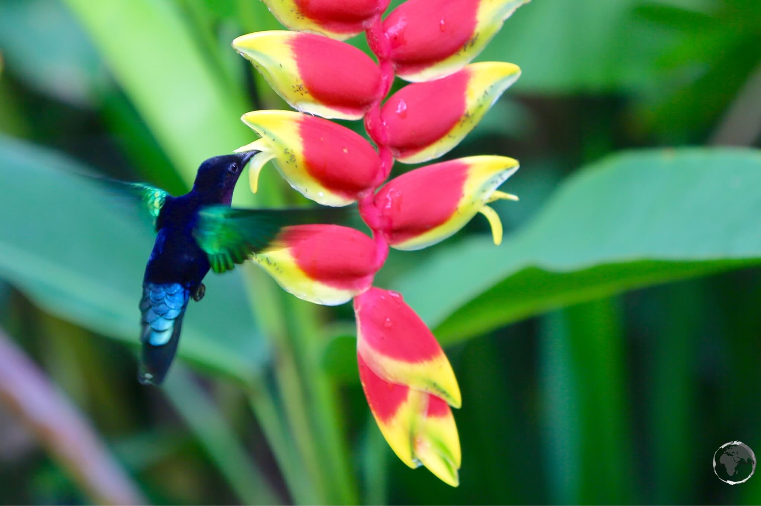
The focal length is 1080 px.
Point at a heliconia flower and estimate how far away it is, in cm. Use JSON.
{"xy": [441, 200], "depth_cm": 45.1}
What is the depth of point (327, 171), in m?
0.44
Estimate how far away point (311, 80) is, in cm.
43.8
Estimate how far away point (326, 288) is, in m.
0.45
